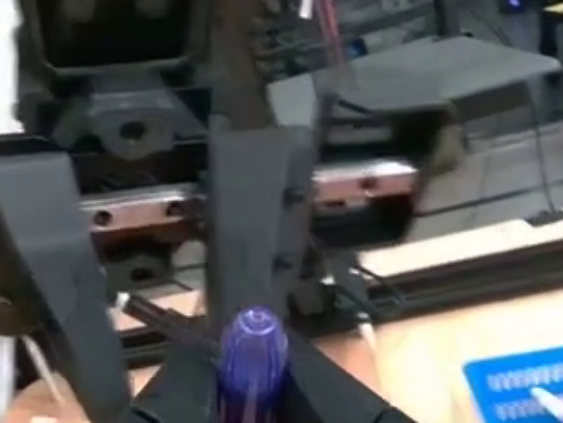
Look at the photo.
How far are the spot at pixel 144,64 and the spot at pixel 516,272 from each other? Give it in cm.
Just about 59.9 cm.
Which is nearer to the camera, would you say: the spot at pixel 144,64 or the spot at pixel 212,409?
I'd say the spot at pixel 212,409.
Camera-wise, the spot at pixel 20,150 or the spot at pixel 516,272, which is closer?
The spot at pixel 20,150 is closest.
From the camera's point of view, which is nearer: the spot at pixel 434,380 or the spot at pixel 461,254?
the spot at pixel 434,380
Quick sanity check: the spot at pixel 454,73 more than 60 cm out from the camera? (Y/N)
Y
